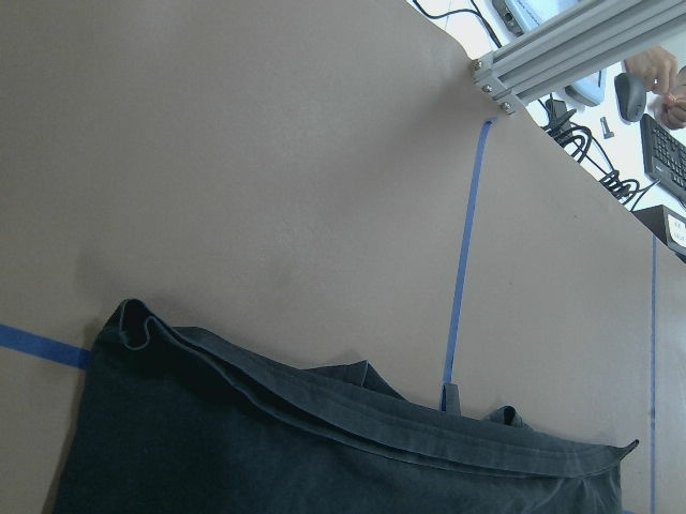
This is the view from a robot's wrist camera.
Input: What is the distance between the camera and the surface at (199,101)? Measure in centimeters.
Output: 33.2 cm
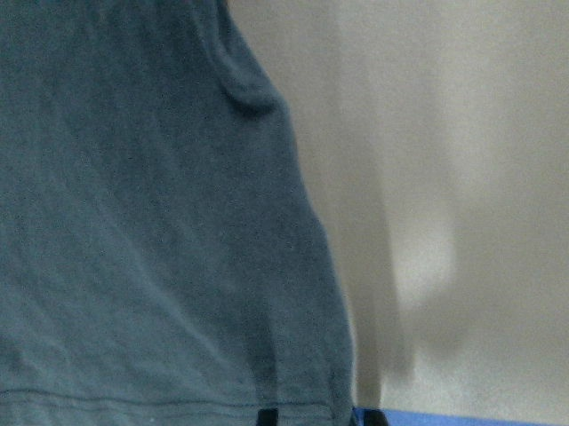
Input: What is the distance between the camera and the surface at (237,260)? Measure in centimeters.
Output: 14.3 cm
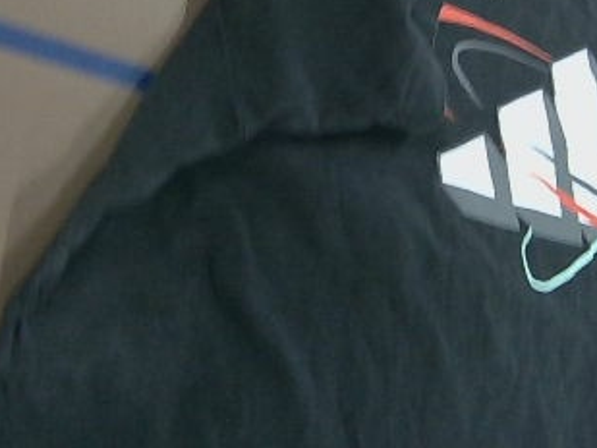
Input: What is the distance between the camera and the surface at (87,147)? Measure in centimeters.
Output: 34.1 cm
